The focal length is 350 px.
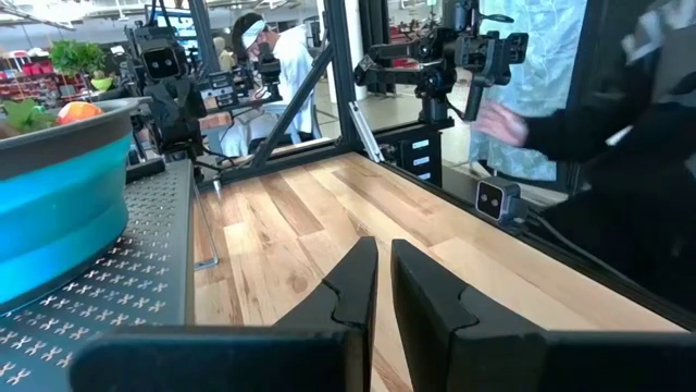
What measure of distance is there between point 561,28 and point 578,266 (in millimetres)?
2210

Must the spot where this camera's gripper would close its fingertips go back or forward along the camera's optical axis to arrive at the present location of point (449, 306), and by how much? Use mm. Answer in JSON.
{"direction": "back", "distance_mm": 44}

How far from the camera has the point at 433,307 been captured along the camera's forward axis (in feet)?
0.219

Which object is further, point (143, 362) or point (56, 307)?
point (56, 307)

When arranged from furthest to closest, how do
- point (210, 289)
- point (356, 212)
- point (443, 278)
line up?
point (356, 212)
point (210, 289)
point (443, 278)

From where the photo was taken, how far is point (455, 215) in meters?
0.506

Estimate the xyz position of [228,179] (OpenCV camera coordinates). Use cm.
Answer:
(-26.3, -4.4, 76.1)

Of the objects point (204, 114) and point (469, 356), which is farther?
point (204, 114)

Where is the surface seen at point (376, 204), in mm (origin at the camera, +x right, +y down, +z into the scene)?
(43, 8, 576)

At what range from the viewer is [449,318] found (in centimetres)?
6.2

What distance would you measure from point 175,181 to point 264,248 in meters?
0.170

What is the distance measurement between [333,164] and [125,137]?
0.605m

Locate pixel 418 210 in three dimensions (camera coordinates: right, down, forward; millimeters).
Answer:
(102, 17, 532)

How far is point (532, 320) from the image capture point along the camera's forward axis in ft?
1.015

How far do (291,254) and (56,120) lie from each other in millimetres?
288

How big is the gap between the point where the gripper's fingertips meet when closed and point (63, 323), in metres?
0.159

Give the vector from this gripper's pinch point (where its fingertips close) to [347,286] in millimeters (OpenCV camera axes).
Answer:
(-11, -1, -36)

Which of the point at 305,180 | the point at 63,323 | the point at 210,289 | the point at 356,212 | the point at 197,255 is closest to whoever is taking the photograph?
the point at 63,323

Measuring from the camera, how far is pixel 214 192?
72.6cm

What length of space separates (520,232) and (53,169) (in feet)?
1.459

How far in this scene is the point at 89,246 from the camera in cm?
19.5

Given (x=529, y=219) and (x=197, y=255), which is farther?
(x=197, y=255)

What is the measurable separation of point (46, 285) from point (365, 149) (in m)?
0.668

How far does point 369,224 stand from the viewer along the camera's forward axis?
51.1 centimetres

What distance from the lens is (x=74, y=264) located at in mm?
188

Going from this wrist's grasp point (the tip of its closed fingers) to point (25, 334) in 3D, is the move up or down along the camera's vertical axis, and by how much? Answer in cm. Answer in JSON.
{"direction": "down", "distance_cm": 4.3}

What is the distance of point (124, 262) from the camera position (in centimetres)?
20.9
